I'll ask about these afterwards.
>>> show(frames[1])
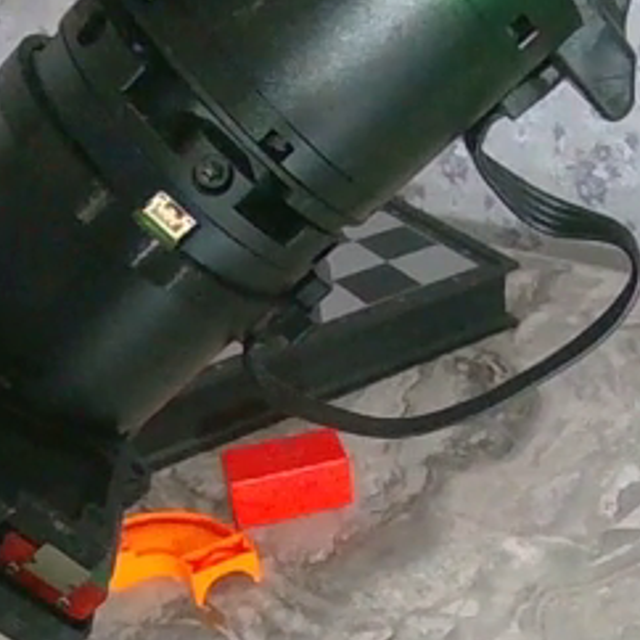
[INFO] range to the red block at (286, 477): 50.3 cm
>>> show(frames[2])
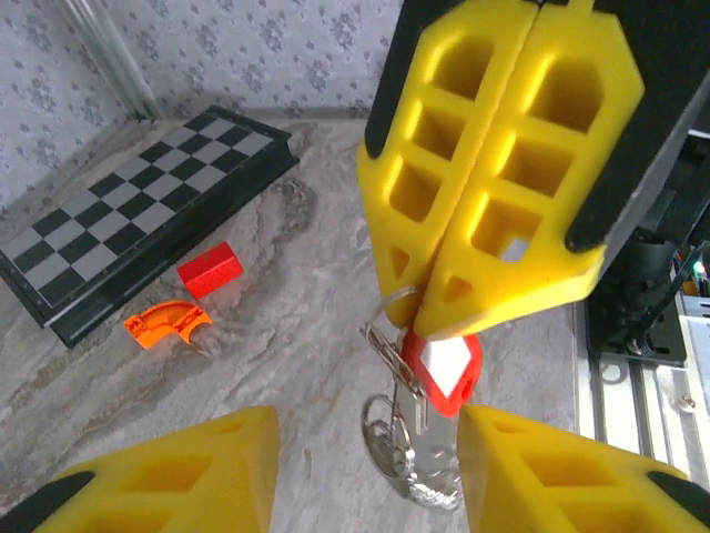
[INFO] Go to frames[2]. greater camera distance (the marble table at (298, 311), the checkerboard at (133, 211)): the checkerboard
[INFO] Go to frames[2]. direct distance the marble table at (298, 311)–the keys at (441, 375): 34.0 cm
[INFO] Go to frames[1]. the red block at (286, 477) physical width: 4.1 cm
